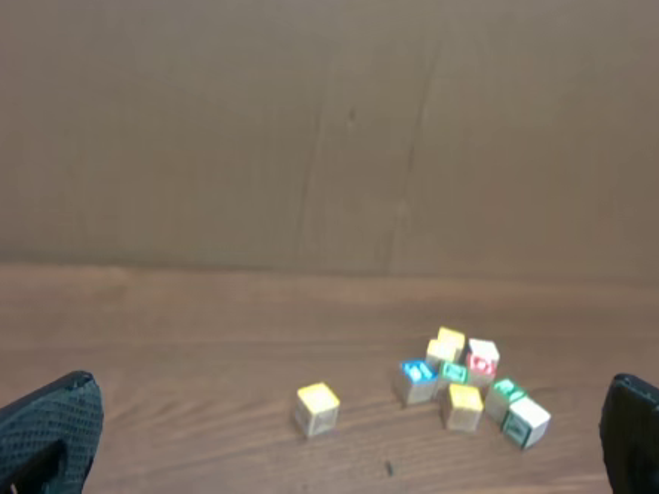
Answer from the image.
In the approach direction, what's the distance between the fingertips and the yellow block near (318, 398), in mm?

Around 258 millimeters

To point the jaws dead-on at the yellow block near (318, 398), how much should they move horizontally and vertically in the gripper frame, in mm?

24 millimeters to the left, 262 millimeters down

